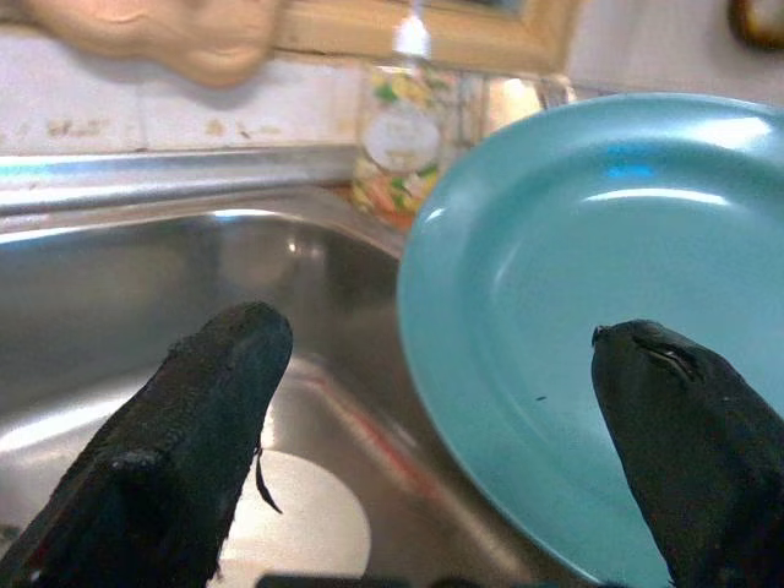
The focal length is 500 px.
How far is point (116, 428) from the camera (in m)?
0.063
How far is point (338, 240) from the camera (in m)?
0.389
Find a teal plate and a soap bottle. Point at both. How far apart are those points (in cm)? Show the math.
Teal plate: at (605, 211), depth ≈ 21.0 cm
Soap bottle: at (398, 168), depth ≈ 42.1 cm
Gap across the image ≈ 11.4 cm
Depth gap = 42.1 − 21.0 = 21.1 cm
Straight-line distance = √(gap across the image² + depth gap²) = √(11.4² + 21.1²) = 24.0 cm
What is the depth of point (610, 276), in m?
0.195
